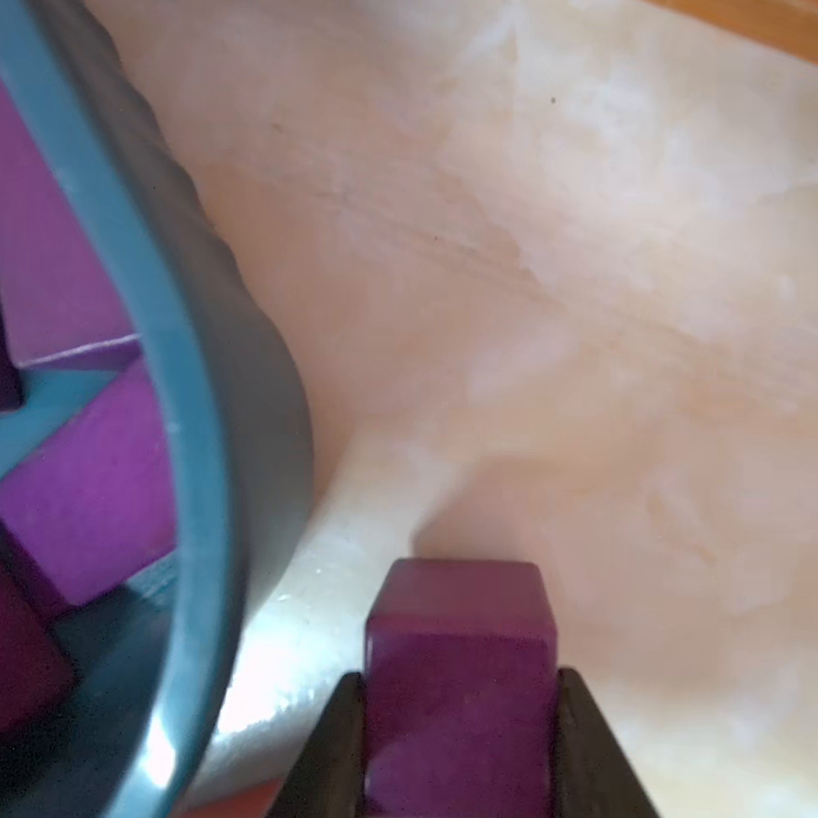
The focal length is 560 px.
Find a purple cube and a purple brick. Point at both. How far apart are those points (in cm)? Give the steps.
Purple cube: pixel (461, 672), depth ≈ 8.5 cm
Purple brick: pixel (81, 503), depth ≈ 10.6 cm
Offset in the image plane ≈ 7.4 cm
Depth offset = 10.6 - 8.5 = 2.1 cm
Distance = sqrt(offset in the image plane^2 + depth offset^2) = sqrt(7.4^2 + 2.1^2) = 7.7 cm
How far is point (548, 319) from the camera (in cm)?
11.7
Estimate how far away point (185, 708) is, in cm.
5.2
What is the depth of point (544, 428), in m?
0.117
